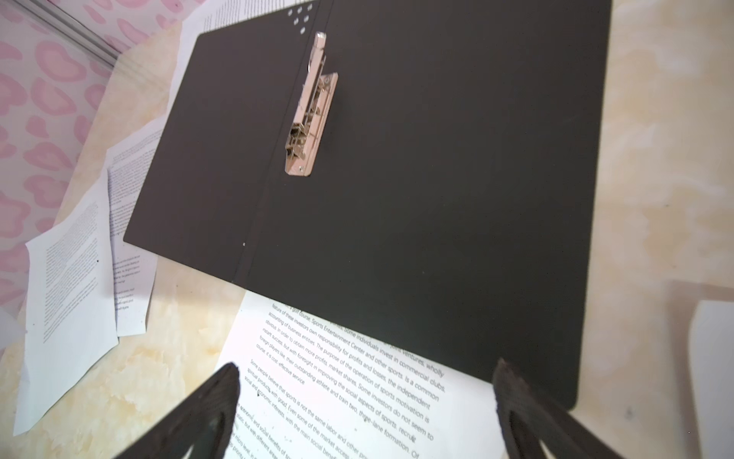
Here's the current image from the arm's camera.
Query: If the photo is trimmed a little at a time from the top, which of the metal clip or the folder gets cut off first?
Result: the metal clip
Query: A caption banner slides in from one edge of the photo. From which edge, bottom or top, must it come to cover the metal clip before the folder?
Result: top
